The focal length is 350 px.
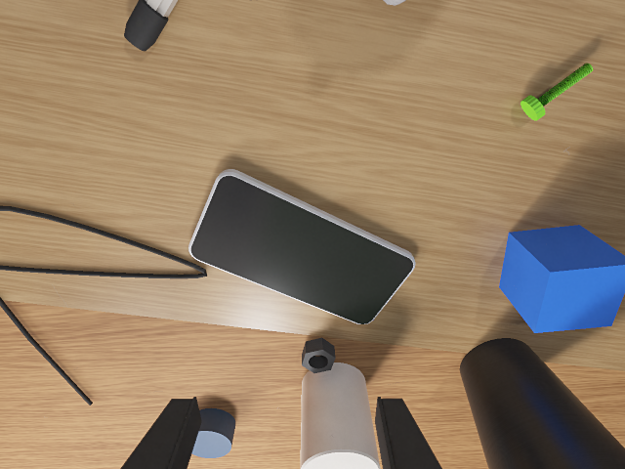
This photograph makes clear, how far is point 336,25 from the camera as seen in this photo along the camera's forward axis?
0.188 meters

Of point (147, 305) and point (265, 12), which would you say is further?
point (147, 305)

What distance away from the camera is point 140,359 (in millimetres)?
311

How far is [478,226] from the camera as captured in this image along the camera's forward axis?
0.248 metres

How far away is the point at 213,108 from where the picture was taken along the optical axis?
8.16 inches

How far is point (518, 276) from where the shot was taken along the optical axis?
24.4 cm

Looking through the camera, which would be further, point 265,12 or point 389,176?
point 389,176

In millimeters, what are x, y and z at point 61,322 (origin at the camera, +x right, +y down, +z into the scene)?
(-207, 73, 289)

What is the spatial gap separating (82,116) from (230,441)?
30.1 centimetres

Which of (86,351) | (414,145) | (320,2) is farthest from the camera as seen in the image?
(86,351)

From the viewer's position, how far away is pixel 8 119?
8.23 inches

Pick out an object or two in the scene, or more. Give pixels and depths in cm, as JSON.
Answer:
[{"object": "cup", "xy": [531, 413], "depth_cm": 23.6}, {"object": "plug", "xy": [147, 21], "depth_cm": 17.4}, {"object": "block", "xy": [562, 278], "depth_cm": 21.0}, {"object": "bolt", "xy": [536, 105], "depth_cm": 19.6}, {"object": "phone", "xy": [297, 249], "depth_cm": 24.6}, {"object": "cylinder", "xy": [337, 421], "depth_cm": 26.5}]

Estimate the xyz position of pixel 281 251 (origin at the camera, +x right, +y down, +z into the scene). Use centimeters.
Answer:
(-2.2, 1.2, 24.6)

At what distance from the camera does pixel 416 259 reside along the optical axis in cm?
26.1

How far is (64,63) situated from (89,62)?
0.014 m

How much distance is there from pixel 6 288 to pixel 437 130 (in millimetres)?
332

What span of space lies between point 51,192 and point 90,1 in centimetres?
12.0

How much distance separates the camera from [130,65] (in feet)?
0.642
